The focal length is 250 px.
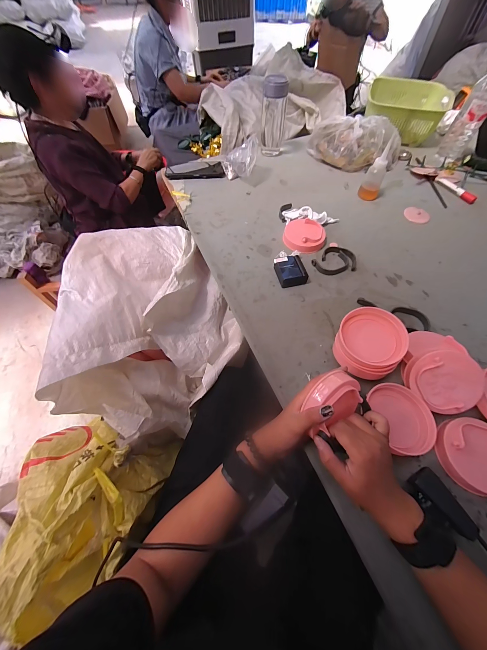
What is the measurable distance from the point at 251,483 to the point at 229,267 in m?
0.402

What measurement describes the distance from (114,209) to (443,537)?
1.321 meters

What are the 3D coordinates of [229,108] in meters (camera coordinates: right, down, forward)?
(-0.054, -0.862, 0.990)

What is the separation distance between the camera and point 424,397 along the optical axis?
0.369 m

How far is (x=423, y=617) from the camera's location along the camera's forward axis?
266mm

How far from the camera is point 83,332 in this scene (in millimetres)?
427

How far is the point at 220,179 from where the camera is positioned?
713 mm

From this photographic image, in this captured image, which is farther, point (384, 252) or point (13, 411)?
point (13, 411)

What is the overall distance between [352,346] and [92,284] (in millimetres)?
502

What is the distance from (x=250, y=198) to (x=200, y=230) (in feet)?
0.577

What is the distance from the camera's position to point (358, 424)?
1.038ft

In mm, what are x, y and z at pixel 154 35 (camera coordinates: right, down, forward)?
(-450, -1456, 1252)

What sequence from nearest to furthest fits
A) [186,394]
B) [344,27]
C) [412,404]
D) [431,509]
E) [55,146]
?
[431,509] → [412,404] → [186,394] → [55,146] → [344,27]

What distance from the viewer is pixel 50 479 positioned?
0.378 m

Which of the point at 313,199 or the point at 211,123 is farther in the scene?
the point at 211,123

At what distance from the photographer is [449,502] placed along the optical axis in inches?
11.72

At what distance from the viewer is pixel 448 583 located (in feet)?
0.822

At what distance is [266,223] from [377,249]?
26.8 cm

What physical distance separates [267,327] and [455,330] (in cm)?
35.3

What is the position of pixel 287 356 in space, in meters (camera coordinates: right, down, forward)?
(0.078, 0.055, 0.437)

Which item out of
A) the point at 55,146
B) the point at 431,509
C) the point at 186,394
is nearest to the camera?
the point at 431,509

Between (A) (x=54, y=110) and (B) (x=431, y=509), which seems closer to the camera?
(B) (x=431, y=509)

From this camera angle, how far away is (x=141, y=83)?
1.433 m
